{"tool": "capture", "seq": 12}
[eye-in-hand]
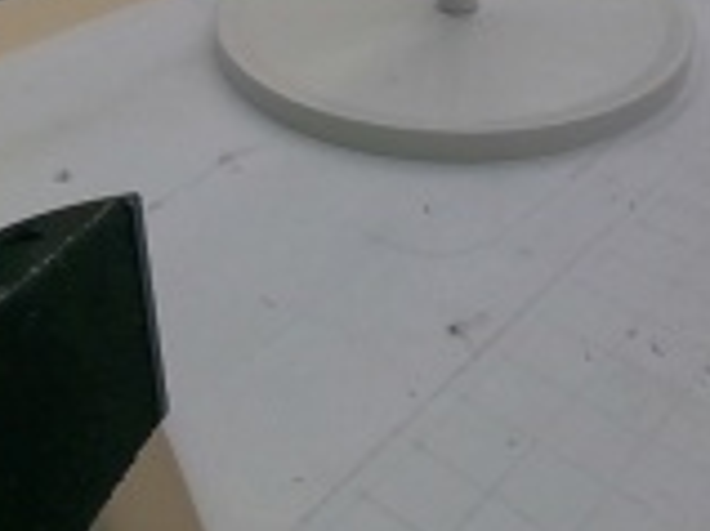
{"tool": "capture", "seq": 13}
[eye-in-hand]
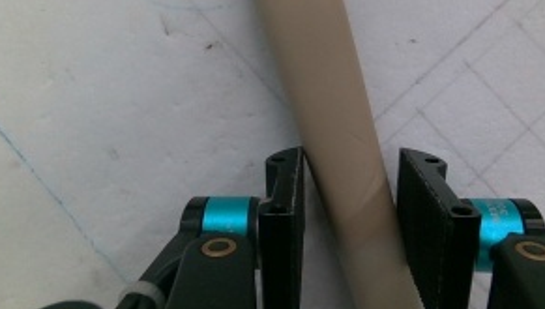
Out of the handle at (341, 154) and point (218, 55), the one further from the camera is point (218, 55).
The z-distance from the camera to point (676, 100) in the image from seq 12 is 14.8 in.
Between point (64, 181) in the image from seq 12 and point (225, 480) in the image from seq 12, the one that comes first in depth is point (225, 480) in the image from seq 12.
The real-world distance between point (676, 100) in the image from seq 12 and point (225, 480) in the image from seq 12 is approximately 9.3 in.
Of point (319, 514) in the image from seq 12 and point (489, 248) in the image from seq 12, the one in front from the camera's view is point (319, 514) in the image from seq 12.
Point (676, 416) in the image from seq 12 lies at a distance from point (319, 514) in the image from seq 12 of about 3.8 in.
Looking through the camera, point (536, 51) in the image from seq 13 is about 4.3 in away.
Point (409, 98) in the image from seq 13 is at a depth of 4.4 in.
